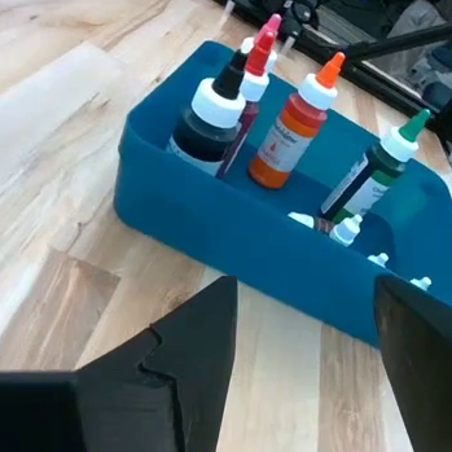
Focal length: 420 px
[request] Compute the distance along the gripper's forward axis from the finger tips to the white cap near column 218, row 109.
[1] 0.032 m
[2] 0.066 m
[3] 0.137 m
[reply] [3] 0.137 m
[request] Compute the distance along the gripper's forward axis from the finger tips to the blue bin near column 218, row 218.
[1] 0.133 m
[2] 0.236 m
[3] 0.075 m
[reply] [1] 0.133 m
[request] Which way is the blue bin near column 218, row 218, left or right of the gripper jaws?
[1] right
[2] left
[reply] [2] left
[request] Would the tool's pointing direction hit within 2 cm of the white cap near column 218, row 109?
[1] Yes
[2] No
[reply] [2] No
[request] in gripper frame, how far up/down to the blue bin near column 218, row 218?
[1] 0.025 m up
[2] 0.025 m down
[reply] [2] 0.025 m down
